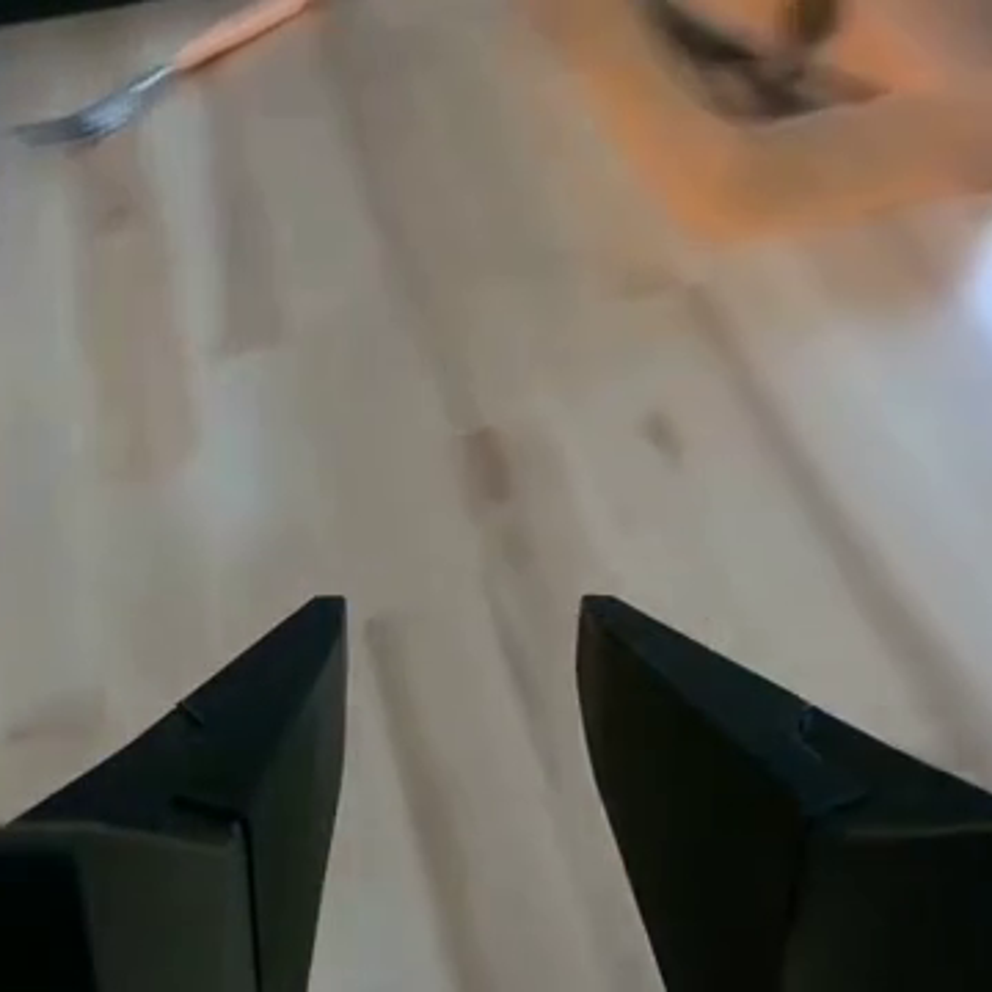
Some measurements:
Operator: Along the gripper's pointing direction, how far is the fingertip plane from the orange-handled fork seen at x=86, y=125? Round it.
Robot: Around 0.40 m.
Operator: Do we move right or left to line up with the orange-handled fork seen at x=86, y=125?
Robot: Left.
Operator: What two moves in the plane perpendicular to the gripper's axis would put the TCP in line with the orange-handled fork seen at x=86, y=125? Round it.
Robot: 0.17 m to the left / 0.07 m up.
